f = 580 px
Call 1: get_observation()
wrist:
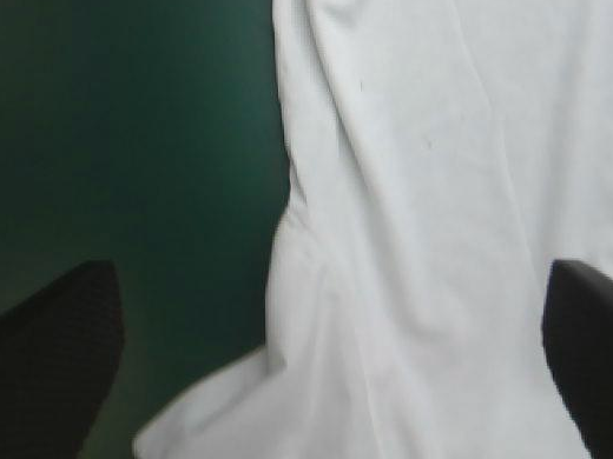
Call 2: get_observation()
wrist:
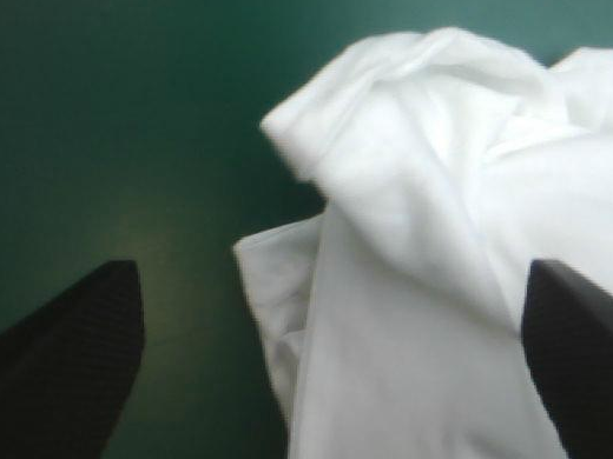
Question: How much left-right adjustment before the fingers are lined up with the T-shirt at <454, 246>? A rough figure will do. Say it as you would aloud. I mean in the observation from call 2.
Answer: Three centimetres right.

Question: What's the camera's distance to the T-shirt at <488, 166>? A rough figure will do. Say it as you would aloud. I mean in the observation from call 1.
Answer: Thirty-three centimetres.

